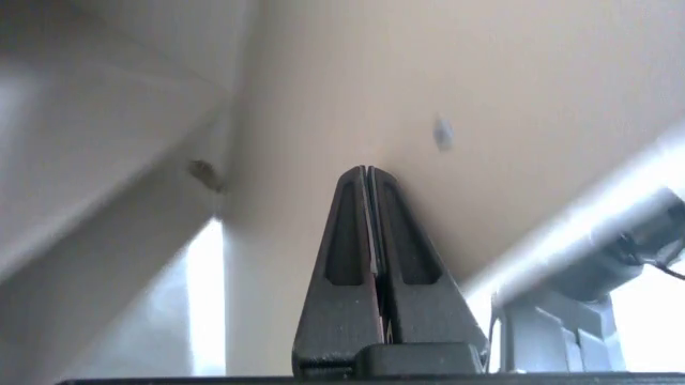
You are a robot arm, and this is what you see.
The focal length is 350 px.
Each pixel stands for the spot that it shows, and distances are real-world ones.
> Based on this photo, what's the distance between the spot at [155, 357] and the spot at [112, 157]?
approximately 410 mm
> Taking the spot at [101, 137] as the closer one, how much farther is the spot at [167, 44]?
approximately 71 mm
> what is distance of the spot at [196, 305] to the camera
approximately 660 mm
> Pick the nearer of the spot at [112, 157] and the spot at [155, 357].
the spot at [112, 157]
> the depth at the spot at [173, 330]?
approximately 633 mm
> Can you tell how far the spot at [67, 184] is from the camera?
approximately 323 mm
> What is the direct line distance between the spot at [167, 44] and the spot at [101, 137]?
approximately 152 mm
